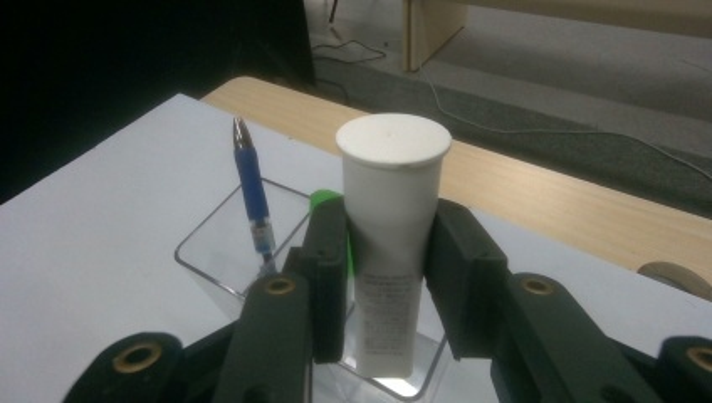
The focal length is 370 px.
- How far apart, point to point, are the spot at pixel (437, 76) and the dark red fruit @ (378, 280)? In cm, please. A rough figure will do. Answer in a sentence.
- I don't see a dark red fruit.
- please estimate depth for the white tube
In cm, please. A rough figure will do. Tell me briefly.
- Estimated at 8 cm.
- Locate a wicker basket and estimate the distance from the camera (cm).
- There isn't a wicker basket in this view.
